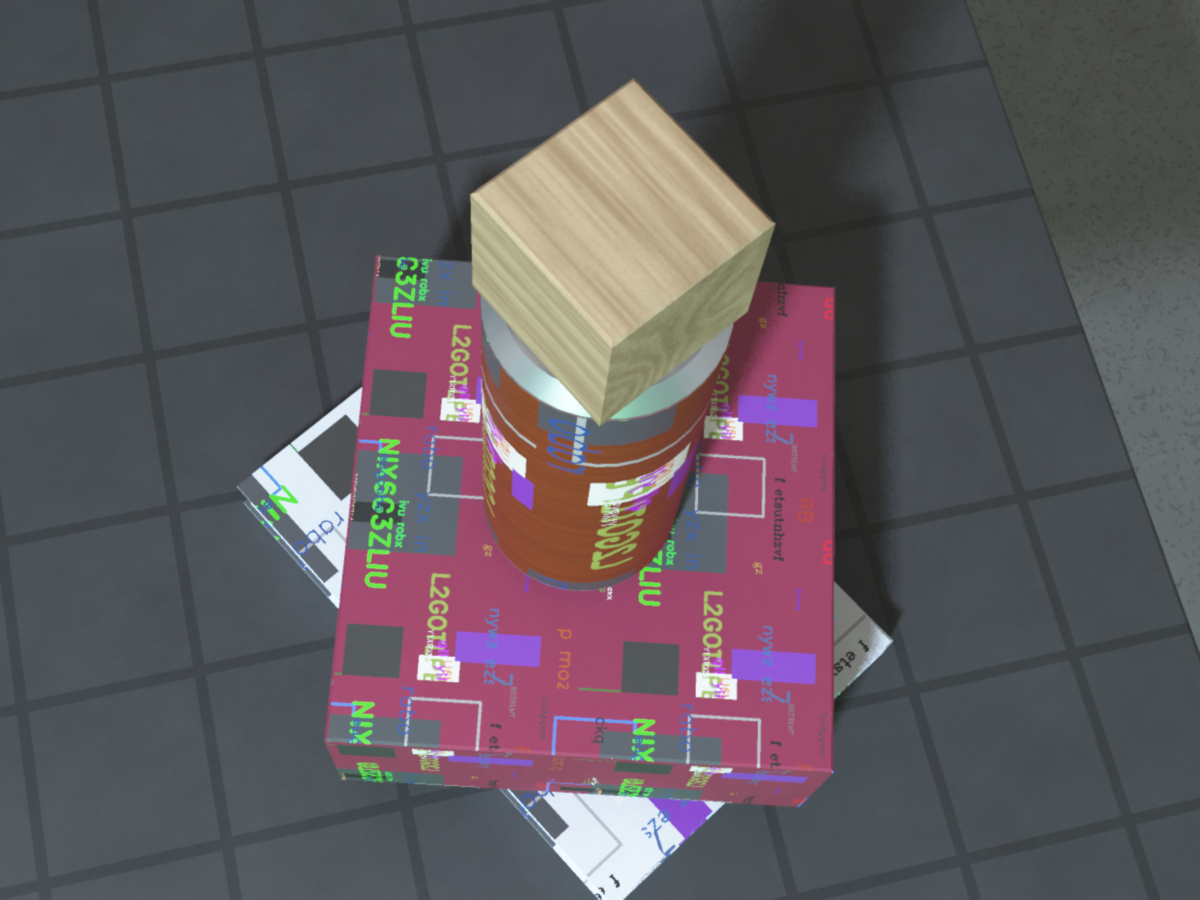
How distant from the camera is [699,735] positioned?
1.532 ft

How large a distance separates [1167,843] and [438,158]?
12.84 inches

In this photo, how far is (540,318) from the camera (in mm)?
338

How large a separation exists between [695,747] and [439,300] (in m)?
0.15

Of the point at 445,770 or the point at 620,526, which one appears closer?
the point at 620,526

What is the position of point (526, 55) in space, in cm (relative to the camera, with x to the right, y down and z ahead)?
(-2.6, -14.0, 62.5)

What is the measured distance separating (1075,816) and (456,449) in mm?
223

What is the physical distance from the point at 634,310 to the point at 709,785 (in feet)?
0.70

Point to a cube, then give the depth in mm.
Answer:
[617,249], 321 mm

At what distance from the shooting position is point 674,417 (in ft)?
1.21

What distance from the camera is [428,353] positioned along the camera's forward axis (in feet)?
1.64

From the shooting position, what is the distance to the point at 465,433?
49.3 centimetres

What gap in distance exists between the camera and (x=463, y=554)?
48.1 centimetres

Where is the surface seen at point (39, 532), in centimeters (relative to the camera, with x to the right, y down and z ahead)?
(-17.6, 2.6, 55.3)

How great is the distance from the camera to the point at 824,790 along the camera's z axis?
538 mm

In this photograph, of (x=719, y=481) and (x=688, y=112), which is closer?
(x=719, y=481)

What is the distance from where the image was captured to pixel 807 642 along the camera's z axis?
0.48 meters

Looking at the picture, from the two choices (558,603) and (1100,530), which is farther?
(1100,530)
